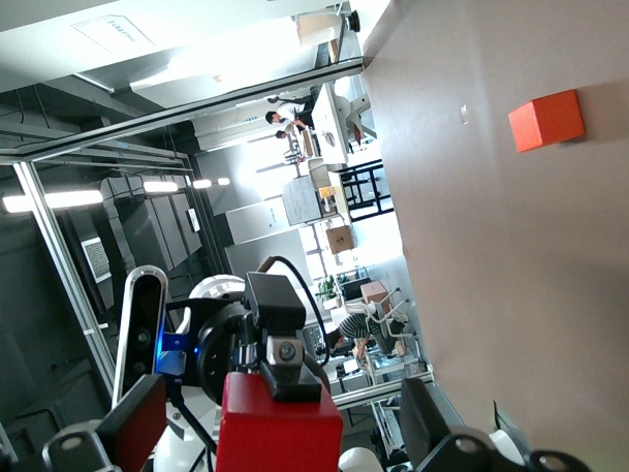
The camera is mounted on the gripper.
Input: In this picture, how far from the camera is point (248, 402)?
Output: 15.7 cm
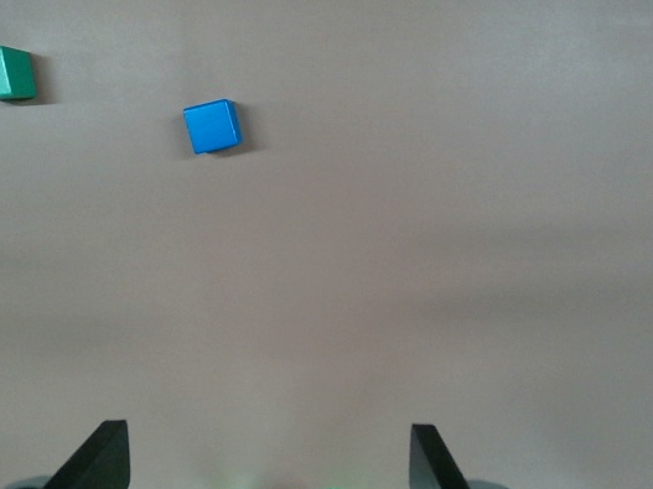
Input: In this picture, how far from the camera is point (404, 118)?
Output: 57.2 cm
